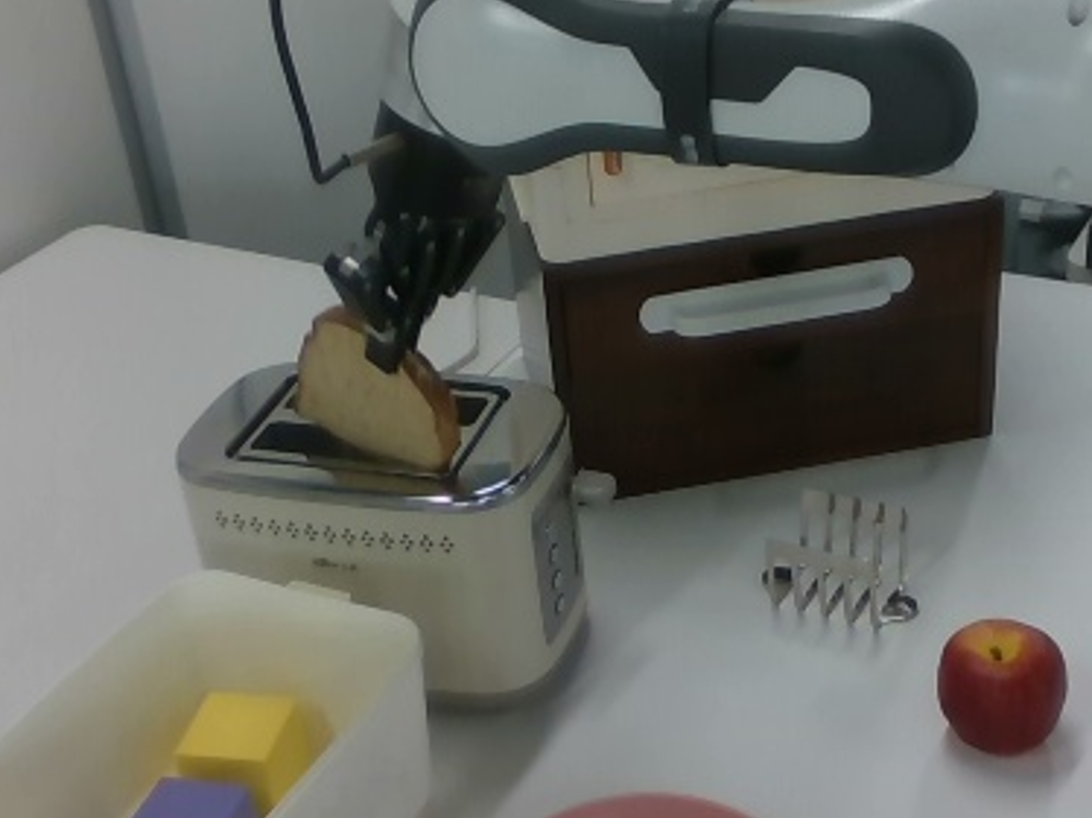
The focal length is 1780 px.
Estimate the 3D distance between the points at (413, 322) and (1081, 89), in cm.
47.5
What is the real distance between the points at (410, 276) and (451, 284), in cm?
5.1
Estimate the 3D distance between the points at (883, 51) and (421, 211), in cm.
33.7
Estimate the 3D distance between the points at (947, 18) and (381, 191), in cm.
37.1
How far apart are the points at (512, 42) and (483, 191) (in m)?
0.211
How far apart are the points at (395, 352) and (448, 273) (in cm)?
5.8
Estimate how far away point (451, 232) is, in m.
0.991
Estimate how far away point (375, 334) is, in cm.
102.6
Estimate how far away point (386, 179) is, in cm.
94.1
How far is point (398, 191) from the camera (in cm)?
93.9
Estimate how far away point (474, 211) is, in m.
0.951
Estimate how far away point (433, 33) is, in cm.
75.5
